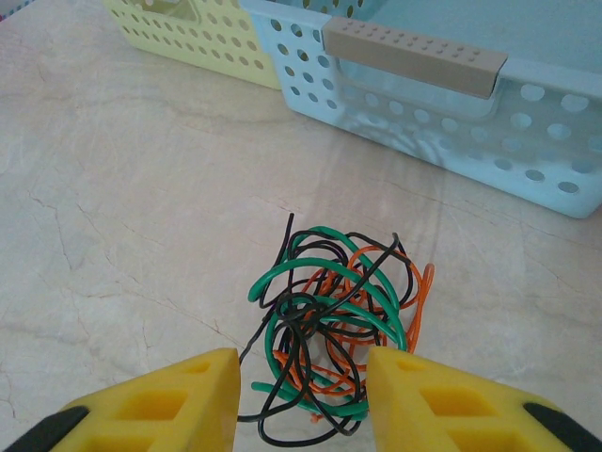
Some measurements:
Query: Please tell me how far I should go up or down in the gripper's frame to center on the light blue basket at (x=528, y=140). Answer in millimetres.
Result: Up: 36 mm.
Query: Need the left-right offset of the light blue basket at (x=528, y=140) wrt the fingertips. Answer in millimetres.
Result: Right: 99 mm.
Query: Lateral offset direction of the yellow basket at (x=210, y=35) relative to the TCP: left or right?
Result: Left.
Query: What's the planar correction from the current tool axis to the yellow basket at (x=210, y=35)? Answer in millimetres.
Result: Left: 66 mm, then up: 80 mm.
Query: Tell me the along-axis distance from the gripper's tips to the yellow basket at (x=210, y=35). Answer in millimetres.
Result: 234 mm.
